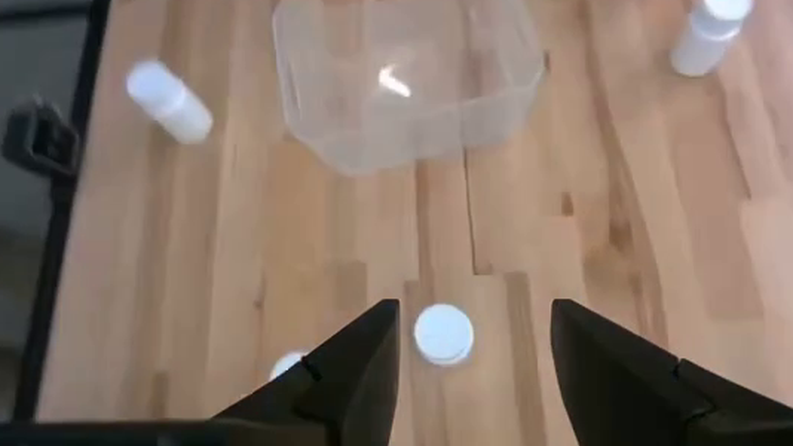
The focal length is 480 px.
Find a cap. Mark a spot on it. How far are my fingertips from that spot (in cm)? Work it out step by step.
Where the fingertips would meet: at (485, 328), depth ≈ 10.9 cm
Cap: at (444, 335), depth ≈ 31.3 cm
Ahead = object depth - fingertip depth = 31.3 - 10.9 = 20.4 cm
Right of the fingertips ≈ -0.6 cm
Down from the fingertips ≈ 3.9 cm
Total distance = √(ahead² + right² + down²) = √(20.4² + (-0.6)² + 3.9²) = 20.8 cm
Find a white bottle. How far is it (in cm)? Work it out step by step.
Position in the image: (718, 17)
Edge pixels: (691, 16), (731, 42)
Span in the image = √((731 - 691)² + (42 - 16)²) = 48 px
Physical span ≈ 3.8 cm
Depth = focal length · physical span / span in the image = 480 · 3.8 / 48 = 38.0 cm
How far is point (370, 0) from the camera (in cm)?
48.8
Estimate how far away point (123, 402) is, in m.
0.39
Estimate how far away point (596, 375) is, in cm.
8.4
